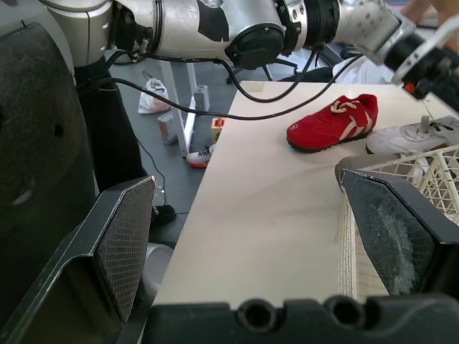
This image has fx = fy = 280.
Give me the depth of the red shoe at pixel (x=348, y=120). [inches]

Around 18 in.

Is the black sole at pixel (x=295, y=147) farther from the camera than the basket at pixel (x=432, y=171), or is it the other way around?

It would be the black sole.

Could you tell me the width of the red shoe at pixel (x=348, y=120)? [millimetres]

That'd be about 68 mm.

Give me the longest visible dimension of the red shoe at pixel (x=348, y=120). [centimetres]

16 cm or so.

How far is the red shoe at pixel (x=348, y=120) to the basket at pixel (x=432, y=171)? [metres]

Around 0.22 m, point to point.

